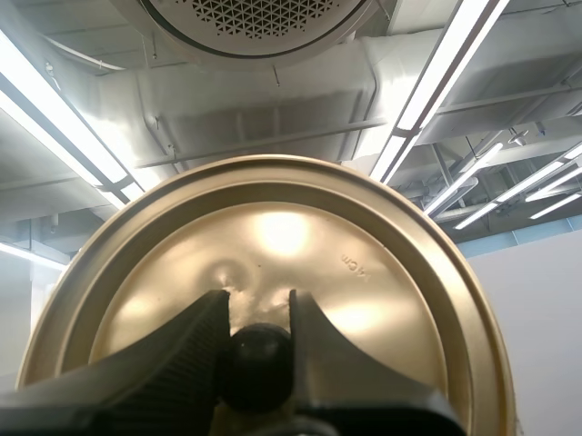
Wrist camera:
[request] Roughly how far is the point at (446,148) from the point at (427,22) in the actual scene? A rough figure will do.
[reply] ~101 in
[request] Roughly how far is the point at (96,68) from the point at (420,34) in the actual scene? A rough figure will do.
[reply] ~80 in
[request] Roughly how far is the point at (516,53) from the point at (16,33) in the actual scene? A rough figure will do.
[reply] ~102 in
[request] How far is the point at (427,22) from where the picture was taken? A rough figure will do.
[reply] Estimated at 90 in.
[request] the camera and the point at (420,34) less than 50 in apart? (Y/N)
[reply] N
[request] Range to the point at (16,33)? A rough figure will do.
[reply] About 49 in from the camera.
